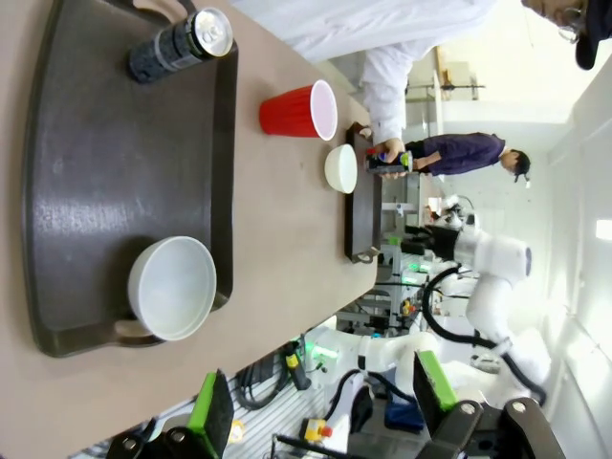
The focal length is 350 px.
How far back from the lens is point (66, 102)?
=> Close to 26.2 cm.
Can you tell how far point (95, 374) is from the camera?
=> About 32.6 cm.
Work out how far point (197, 184) is from the camera's viewpoint.
=> Around 44.6 cm.
